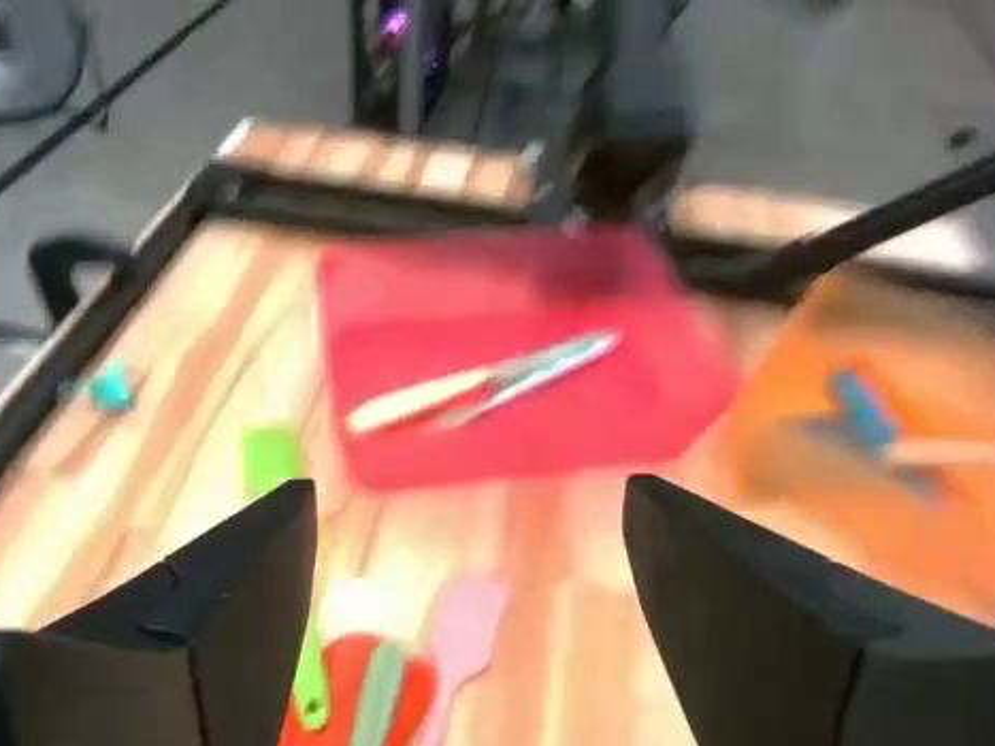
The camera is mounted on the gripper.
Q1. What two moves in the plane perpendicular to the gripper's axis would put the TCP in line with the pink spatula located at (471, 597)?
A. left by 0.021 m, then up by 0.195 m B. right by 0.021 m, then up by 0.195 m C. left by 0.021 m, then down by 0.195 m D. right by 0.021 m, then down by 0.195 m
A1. D

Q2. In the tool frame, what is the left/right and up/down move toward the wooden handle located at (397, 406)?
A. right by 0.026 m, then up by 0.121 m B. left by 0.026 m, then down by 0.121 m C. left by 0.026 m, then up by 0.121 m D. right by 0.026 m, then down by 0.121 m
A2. B

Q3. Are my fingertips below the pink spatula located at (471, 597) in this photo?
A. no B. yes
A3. A

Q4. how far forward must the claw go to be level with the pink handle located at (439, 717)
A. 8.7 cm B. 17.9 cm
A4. B

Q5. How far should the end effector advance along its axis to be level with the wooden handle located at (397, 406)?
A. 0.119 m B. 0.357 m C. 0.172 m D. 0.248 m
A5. B

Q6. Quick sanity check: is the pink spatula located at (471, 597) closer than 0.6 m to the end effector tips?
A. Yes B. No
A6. A

